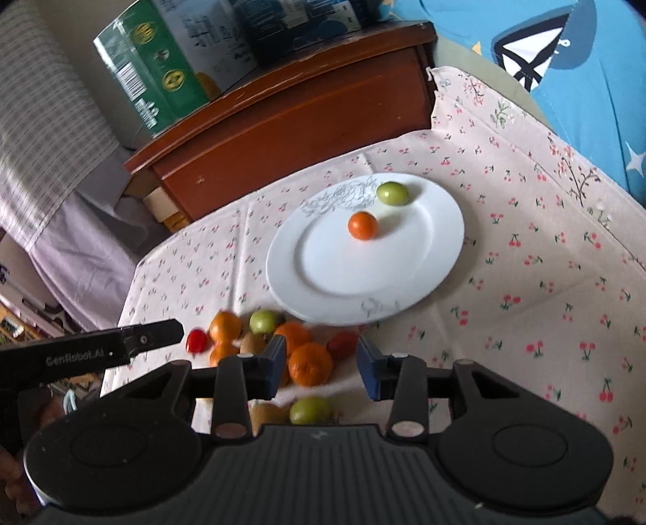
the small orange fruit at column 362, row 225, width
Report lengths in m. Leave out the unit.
0.031
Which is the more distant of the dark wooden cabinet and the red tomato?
dark wooden cabinet
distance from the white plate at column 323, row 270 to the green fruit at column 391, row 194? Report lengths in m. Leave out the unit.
0.108
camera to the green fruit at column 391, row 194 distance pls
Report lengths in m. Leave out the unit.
0.302
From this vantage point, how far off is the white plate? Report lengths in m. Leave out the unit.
0.298
